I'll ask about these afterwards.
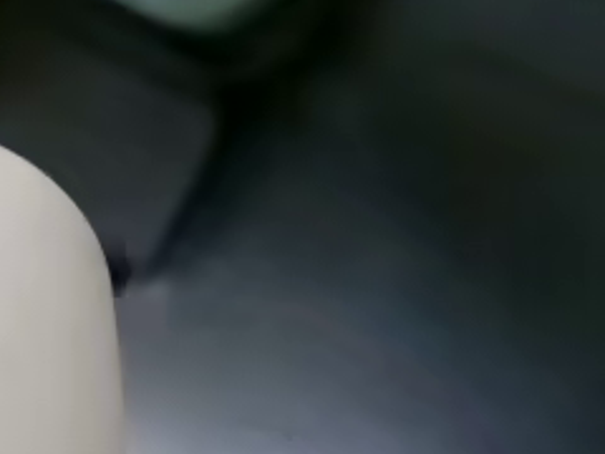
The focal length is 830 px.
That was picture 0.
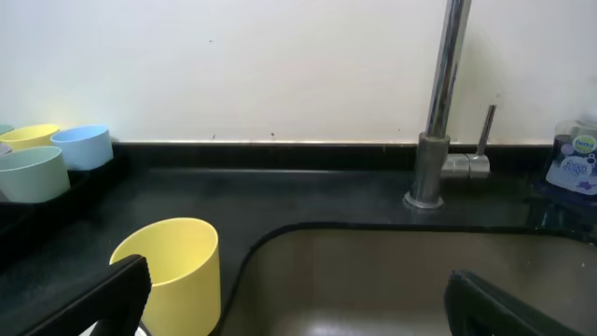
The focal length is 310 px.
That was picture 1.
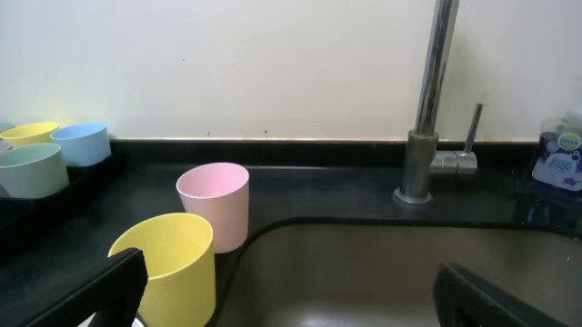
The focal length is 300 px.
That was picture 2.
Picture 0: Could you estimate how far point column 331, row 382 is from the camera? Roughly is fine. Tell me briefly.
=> About 30cm.
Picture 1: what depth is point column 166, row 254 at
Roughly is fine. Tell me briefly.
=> That's 26cm.
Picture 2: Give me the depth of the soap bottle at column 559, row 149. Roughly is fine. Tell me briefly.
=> It's roughly 39cm from the lens.
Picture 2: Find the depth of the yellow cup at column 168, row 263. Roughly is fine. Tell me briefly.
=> 26cm, roughly.
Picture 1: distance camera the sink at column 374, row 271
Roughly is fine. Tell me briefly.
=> Close to 39cm.
